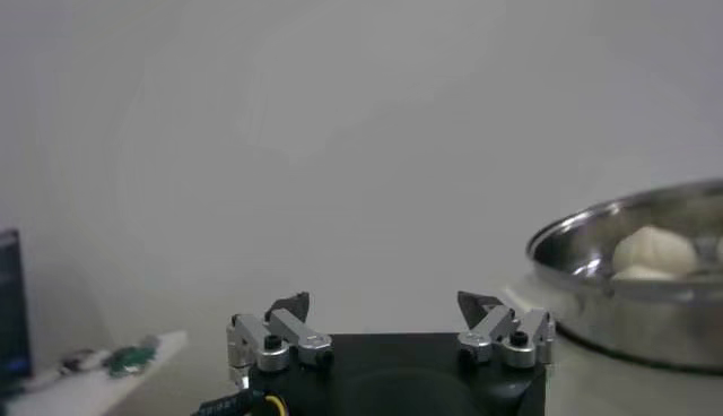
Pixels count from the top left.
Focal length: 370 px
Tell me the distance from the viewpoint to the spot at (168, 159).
69.8 centimetres
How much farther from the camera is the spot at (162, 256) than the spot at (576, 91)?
10.3 centimetres
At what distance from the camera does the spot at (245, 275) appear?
71.1 centimetres
